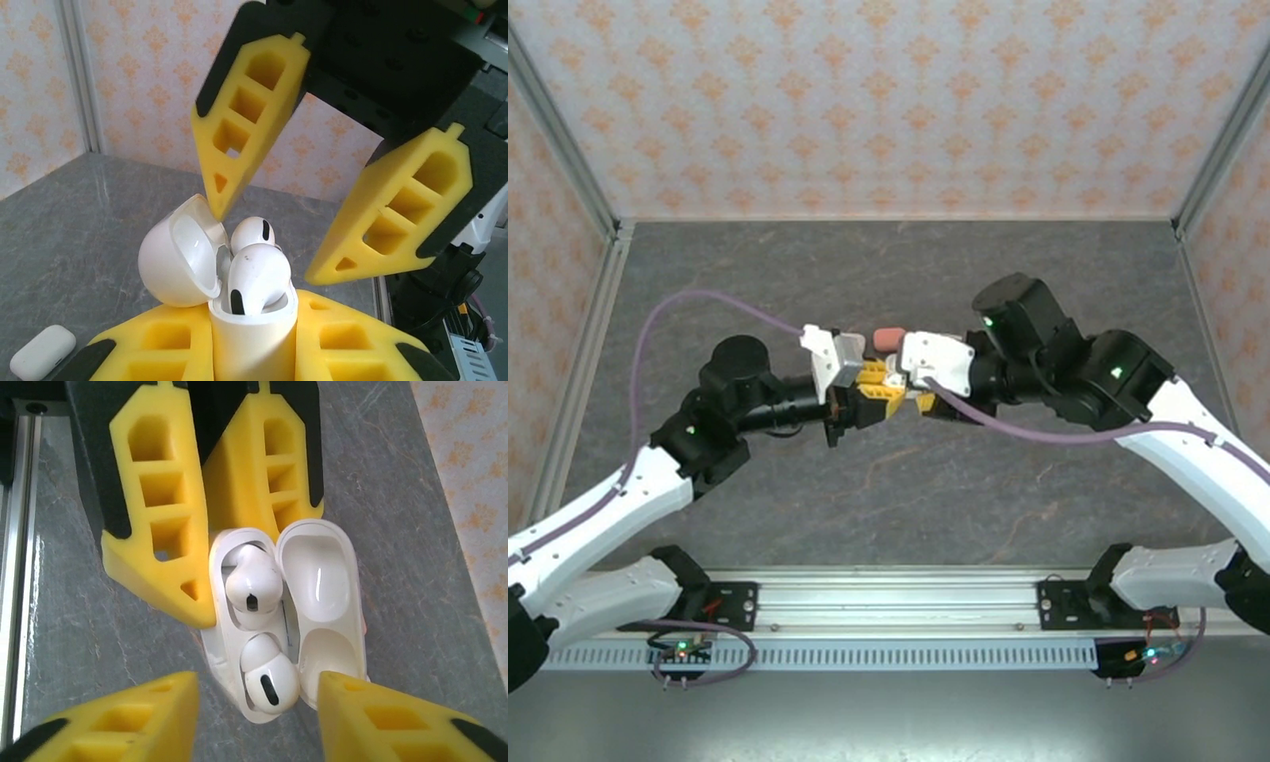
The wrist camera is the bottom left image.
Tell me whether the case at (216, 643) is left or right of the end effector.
left
